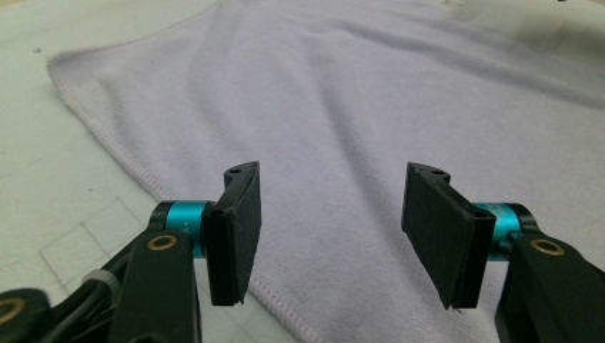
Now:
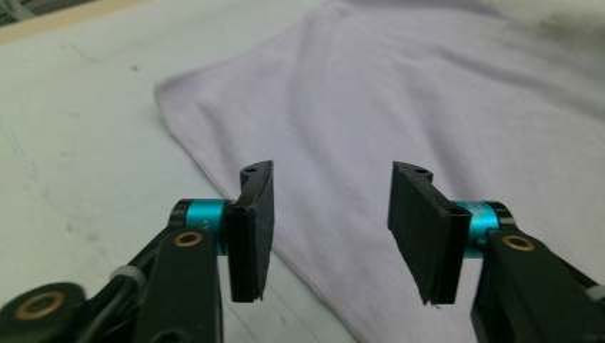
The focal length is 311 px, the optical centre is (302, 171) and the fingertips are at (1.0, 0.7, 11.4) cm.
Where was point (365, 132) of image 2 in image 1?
[263, 95]
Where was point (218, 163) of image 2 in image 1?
[111, 128]
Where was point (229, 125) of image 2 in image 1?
[126, 94]
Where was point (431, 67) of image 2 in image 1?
[334, 39]
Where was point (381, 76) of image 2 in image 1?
[285, 48]
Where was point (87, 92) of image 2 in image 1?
out of view
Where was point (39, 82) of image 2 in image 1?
out of view
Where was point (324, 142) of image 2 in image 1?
[220, 105]
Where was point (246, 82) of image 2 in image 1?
[150, 57]
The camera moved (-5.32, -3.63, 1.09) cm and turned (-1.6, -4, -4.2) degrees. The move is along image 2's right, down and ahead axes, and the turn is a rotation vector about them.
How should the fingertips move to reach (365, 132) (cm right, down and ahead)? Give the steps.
Match in image 1: (263, 95)
Lens distortion: small
Corrected for the turn = (263, 95) rotated by (1.6, 4, 4.2) degrees = (291, 84)
Disparity in x = 291 - 365 = -74 px
Pixels from centre = 291 - 302 = -11 px
Depth = (focal length * move right - pixels from centre * move ahead) / disparity = (311 * (-5.32) - (-11) * 1.09) / (-74) = (-1654.52 - (-11.99)) / (-74) = -1642.53 / (-74) = 22.2 cm
Right of the camera = (x - centre x) * depth / focal length = (365 - 302) * 22.2 / 311 = 4.5 cm
Down from the camera = (y - centre y) * depth / focal length = (132 - 171) * 22.2 / 311 = -2.8 cm
Offset = (right, down, depth) - fingertips = (4.5, -2.8, 22.2) - (1.0, 0.7, 11.4) = (3.5, -3.5, 10.8) cm
Between the fingers? no
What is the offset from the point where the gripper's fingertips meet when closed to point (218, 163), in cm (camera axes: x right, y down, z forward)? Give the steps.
Match in image 1: (111, 128)
Lens distortion: small
Corrected for the turn = (111, 128) rotated by (1.6, 4, 4.2) degrees = (143, 108)
Disparity in x = 143 - 218 = -75 px
Pixels from centre = 143 - 302 = -159 px
Depth = (focal length * move right - pixels from centre * move ahead) / disparity = (311 * (-5.32) - (-159) * 1.09) / (-75) = (-1654.52 - (-173.31)) / (-75) = -1481.21 / (-75) = 19.7 cm
Right of the camera = (x - centre x) * depth / focal length = (218 - 302) * 19.7 / 311 = -5.3 cm
Down from the camera = (y - centre y) * depth / focal length = (163 - 171) * 19.7 / 311 = -0.5 cm
Offset = (right, down, depth) - fingertips = (-5.3, -0.5, 19.7) - (1.0, 0.7, 11.4) = (-6.3, -1.2, 8.3) cm
Between the fingers? no
